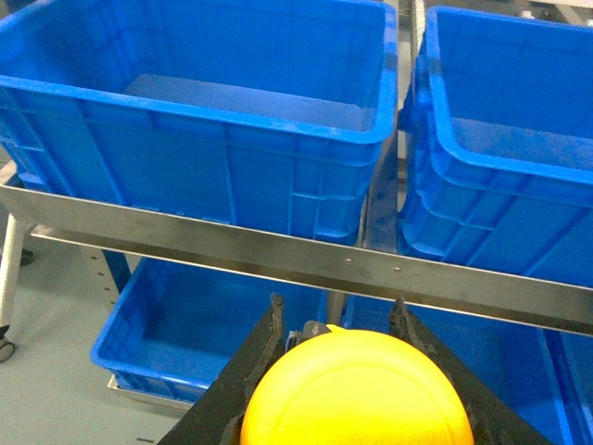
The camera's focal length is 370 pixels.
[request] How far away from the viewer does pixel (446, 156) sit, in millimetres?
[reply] 312
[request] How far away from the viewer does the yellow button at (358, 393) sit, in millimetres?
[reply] 65
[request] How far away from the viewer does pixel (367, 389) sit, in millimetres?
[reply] 66
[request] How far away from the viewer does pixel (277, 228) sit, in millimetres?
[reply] 419
